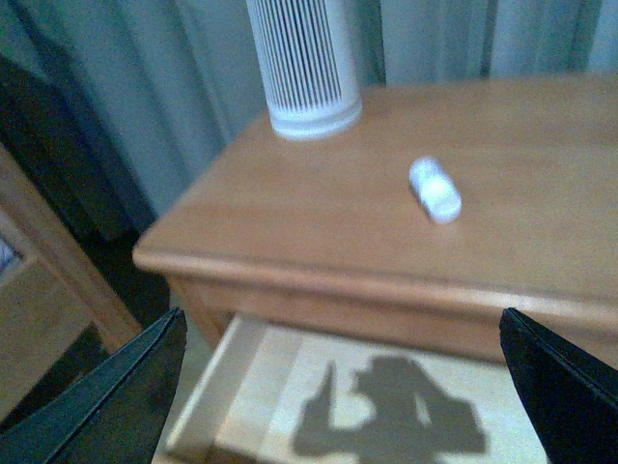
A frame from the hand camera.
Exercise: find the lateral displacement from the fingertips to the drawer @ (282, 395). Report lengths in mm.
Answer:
Left 37 millimetres.
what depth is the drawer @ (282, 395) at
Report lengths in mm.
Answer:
406 millimetres.
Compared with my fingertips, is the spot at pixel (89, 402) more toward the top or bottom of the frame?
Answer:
Bottom.
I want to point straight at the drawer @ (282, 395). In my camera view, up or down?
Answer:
Down.
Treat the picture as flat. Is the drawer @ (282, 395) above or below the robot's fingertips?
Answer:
Below.
